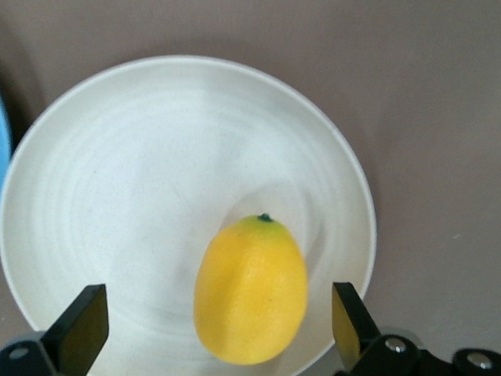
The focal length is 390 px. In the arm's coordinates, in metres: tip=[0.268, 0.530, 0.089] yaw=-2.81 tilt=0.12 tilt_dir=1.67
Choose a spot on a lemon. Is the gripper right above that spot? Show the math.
Lemon: pixel (250, 288)
Spot straight below the gripper: (225, 252)
Offset right in the picture ≈ 0.013 m
Offset up in the picture ≈ -0.013 m
Picture right, in the arm's axes = (cos(yaw), sin(yaw)) = (cos(-2.81), sin(-2.81)) = (-0.946, -0.326)
Picture up, in the arm's axes = (-sin(yaw), cos(yaw)) = (0.326, -0.946)
Move = offset right × picture right + offset up × picture up = 0.013 × (-0.946, -0.326) + (-0.013) × (0.326, -0.946) = (-0.017, 0.008) m
New position = tip + move = (0.268, 0.530) + (-0.017, 0.008) = (0.251, 0.538) m
Length of the move = √((-0.017)² + 0.008²) = 0.019 m
Lined up (within 0.02 m)? 0.019 < 0.02, so yes
